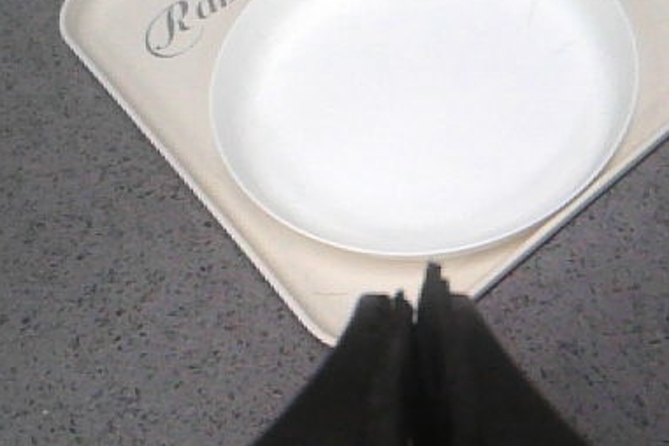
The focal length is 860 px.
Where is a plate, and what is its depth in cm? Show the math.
Pixel: (424, 88)
Edges: (211, 89), (636, 89)
Apparent size = 636 - 211 = 425 px
True size: about 18.2 cm
Depth = focal length * true size / apparent size = 860 * 18.2 / 425 = 36.8 cm
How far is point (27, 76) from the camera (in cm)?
42.4
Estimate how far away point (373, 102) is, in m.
0.383
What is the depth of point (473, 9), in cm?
40.8
